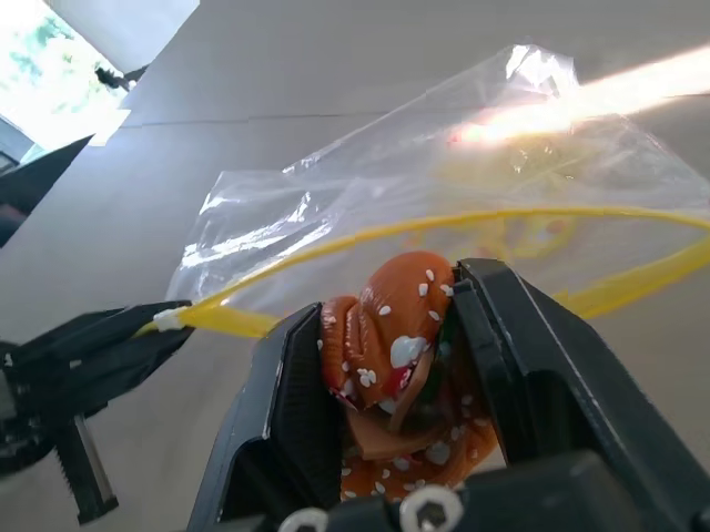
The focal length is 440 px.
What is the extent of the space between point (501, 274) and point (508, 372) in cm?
2.0

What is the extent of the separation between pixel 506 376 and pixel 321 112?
30.6 cm

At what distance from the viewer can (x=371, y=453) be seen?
73mm

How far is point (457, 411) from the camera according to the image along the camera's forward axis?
0.076m

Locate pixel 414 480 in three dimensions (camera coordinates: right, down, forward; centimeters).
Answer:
(1.2, 3.9, 7.8)

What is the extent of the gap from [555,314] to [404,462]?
0.123ft

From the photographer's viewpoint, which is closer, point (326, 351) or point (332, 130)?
point (326, 351)

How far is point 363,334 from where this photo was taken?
0.078m

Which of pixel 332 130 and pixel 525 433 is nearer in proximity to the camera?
pixel 525 433

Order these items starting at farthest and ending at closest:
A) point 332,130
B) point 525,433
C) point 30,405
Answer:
point 332,130 → point 30,405 → point 525,433

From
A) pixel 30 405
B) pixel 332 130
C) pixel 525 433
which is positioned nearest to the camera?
pixel 525 433

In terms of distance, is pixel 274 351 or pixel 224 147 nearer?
pixel 274 351

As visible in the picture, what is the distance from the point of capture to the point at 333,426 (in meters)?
0.077

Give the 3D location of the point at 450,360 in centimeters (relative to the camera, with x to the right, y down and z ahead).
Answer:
(1.7, 1.6, 7.4)

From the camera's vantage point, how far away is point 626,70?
237 mm

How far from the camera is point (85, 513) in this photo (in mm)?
185

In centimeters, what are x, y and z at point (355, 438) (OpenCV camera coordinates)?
(0.1, 3.0, 7.5)

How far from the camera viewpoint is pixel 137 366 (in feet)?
0.602

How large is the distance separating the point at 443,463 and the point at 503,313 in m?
0.031

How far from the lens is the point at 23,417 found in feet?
0.584

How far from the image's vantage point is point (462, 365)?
0.242ft

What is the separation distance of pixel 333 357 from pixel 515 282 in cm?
3.4
